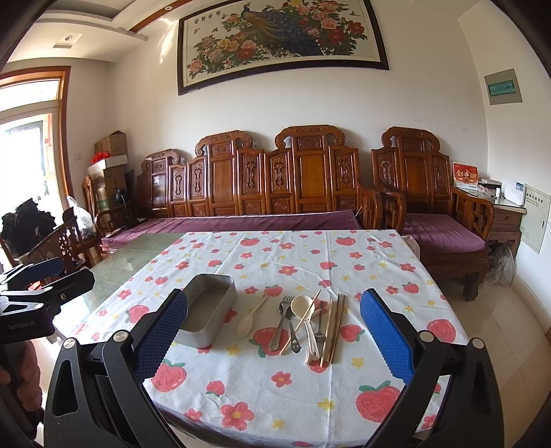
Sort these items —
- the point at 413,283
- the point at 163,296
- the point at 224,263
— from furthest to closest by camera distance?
the point at 224,263 > the point at 163,296 > the point at 413,283

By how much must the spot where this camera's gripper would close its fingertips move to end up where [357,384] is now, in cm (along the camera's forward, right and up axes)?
(14.4, 14.0, -22.2)

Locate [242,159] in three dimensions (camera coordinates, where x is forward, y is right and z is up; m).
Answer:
(1.591, -0.252, 0.579)

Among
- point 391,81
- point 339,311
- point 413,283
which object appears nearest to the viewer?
point 339,311

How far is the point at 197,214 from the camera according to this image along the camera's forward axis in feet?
5.731

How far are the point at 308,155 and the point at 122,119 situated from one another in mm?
2146

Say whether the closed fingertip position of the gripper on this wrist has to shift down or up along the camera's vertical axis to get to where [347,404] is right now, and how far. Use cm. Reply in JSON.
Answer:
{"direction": "down", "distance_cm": 23.8}

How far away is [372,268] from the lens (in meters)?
0.599

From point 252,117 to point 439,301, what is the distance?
5.466 ft

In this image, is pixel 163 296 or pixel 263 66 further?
pixel 263 66

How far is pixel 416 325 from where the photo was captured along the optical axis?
1.182 ft

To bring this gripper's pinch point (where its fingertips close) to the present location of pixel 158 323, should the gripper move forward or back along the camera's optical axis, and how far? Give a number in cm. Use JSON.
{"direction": "back", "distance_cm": 5.0}

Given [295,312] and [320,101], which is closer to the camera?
[295,312]

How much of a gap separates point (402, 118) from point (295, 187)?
1040 millimetres

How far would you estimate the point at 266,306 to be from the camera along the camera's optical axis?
0.504m

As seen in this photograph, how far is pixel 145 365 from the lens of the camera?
0.062m

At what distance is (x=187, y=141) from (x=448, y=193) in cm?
226.2

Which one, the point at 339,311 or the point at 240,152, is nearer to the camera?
the point at 339,311

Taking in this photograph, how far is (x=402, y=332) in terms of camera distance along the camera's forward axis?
0.069m

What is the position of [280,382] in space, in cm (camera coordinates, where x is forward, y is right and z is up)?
(30.3, 1.1, -26.0)

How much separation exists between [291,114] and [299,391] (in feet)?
5.427

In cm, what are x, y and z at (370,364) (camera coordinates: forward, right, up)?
(30.7, 17.7, -24.2)

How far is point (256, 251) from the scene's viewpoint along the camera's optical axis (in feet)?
2.591

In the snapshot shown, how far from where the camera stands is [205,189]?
5.576 ft

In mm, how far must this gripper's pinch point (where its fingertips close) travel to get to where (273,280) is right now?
487

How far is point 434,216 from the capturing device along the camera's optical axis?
1.201 metres

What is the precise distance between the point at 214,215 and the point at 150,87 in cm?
157.6
